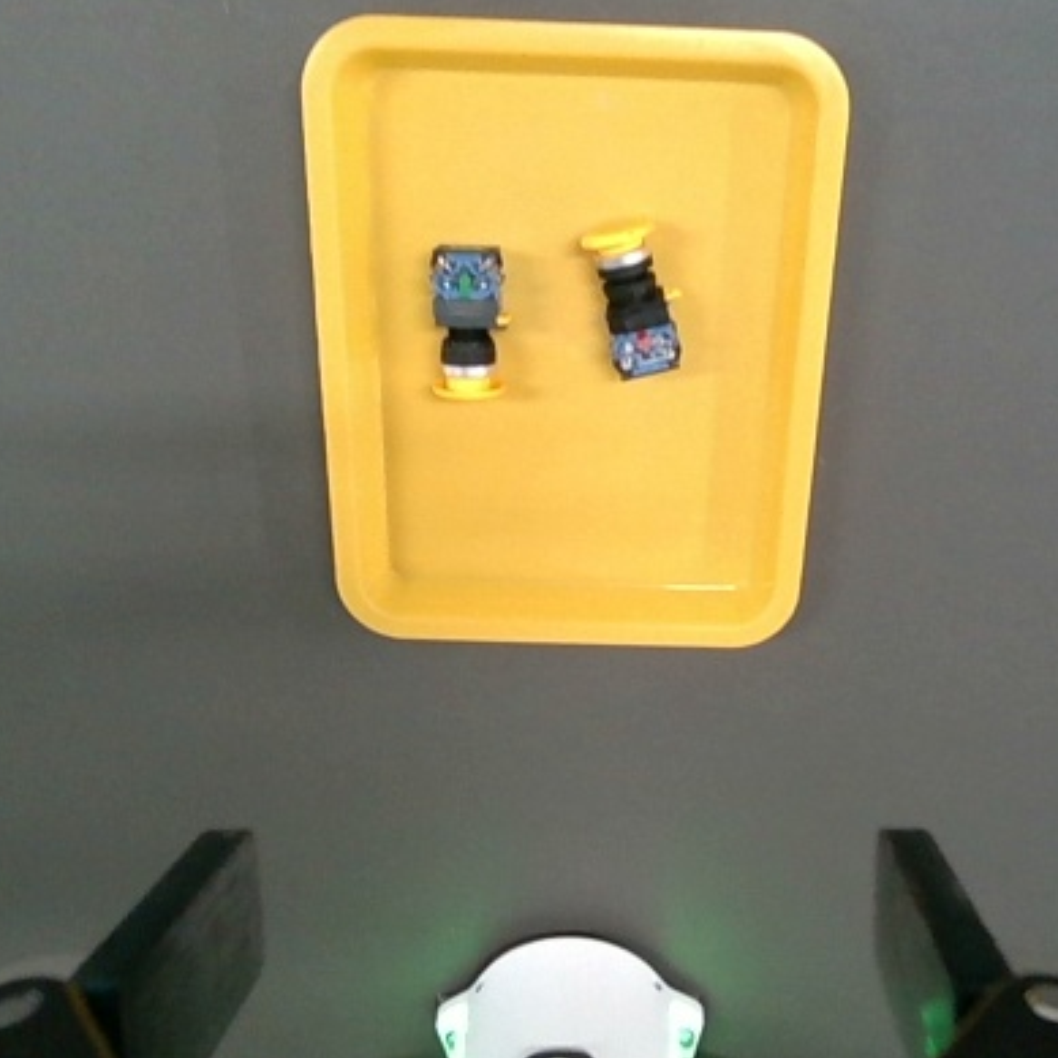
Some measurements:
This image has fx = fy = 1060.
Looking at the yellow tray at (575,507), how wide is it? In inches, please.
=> roughly 10.4 inches
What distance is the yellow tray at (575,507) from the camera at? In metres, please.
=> roughly 0.618 metres
